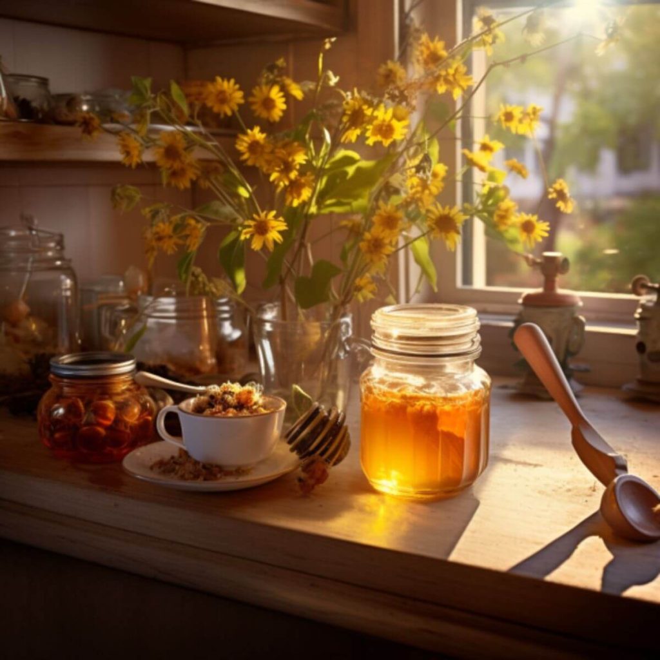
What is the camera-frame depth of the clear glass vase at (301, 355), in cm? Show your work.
Edges: (293, 311), (292, 422)
Physical size across the view ≈ 14.4 cm
Size in the image = √((293 − 292)² + (422 − 311)²) = 111 px
Focal length ≈ 980 px
Depth = focal length × physical size ÷ size in the image = 980 × 14.4 ÷ 111 = 127.1 cm
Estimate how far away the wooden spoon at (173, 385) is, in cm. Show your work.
Edges: (134, 376), (202, 392)
Physical size across the view ≈ 8.4 cm
Size in the image = √((202 − 134)² + (392 − 376)²) = 70 px
Depth = focal length × physical size ÷ size in the image = 980 × 8.4 ÷ 70 = 117.6 cm
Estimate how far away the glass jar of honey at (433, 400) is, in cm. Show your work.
Edges: (425, 303), (425, 498)
Physical size across the view ≈ 20.4 cm
Size in the image = 498 − 303 = 195 px
Depth = focal length × physical size ÷ size in the image = 980 × 20.4 ÷ 195 = 102.5 cm
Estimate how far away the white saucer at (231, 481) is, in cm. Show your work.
Edges: (122, 465), (298, 466)
Physical size across the view ≈ 19.2 cm
Size in the image = √((298 − 122)² + (466 − 465)²) = 176 px
Depth = focal length × physical size ÷ size in the image = 980 × 19.2 ÷ 176 = 106.9 cm
